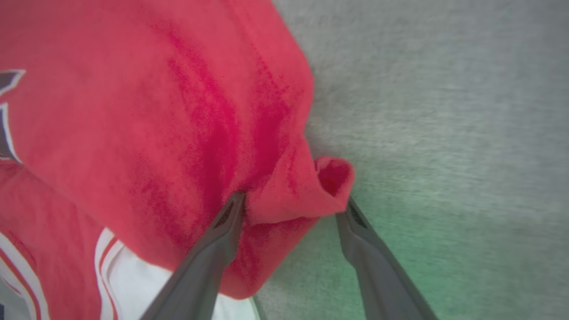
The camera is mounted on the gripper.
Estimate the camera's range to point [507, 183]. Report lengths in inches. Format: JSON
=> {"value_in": 3.3}
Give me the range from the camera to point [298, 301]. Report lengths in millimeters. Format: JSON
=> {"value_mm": 107}
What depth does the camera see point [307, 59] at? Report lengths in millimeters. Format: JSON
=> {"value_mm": 101}
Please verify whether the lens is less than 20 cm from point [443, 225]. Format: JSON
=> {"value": true}
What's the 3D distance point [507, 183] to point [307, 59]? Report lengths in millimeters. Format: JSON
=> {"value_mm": 97}
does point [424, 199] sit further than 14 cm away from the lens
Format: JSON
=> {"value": false}
